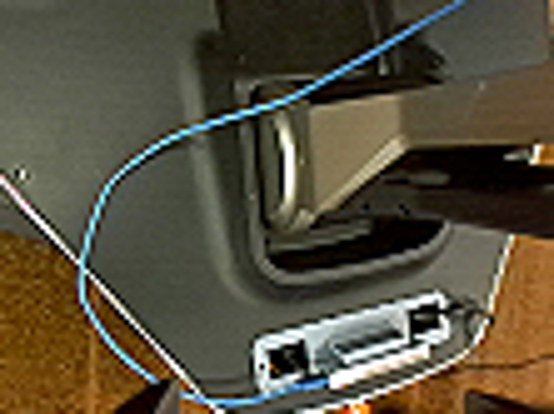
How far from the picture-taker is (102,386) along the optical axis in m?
0.684

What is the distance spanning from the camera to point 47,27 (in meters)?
0.355

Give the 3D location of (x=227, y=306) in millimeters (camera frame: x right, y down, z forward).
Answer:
(-45, 89, 402)

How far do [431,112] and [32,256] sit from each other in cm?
58.9

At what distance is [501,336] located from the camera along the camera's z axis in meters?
1.047

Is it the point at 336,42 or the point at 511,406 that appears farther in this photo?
the point at 336,42

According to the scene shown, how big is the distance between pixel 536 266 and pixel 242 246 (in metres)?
0.896

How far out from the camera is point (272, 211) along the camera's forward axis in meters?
0.363

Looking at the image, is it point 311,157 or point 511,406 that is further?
point 311,157

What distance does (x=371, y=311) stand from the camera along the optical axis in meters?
0.466

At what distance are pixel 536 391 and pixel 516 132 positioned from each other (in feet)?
3.716

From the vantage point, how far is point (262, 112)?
1.152 feet

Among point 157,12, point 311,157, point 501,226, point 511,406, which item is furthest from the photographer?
point 157,12

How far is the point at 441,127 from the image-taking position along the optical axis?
23.5 centimetres

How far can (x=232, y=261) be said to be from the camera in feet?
1.311

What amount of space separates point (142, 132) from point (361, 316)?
0.907 feet

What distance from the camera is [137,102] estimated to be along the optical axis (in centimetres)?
37.9

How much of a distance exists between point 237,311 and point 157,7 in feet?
0.914

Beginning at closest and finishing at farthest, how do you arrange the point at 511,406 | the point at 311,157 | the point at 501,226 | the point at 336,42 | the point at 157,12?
the point at 511,406
the point at 501,226
the point at 311,157
the point at 157,12
the point at 336,42

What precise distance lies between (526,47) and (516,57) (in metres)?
0.020

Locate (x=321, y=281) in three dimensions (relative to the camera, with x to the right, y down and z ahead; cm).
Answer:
(4.0, 6.8, 41.5)

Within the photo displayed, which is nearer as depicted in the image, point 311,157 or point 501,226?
point 501,226

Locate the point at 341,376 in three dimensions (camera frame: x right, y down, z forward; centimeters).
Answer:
(5.8, 15.5, 41.9)
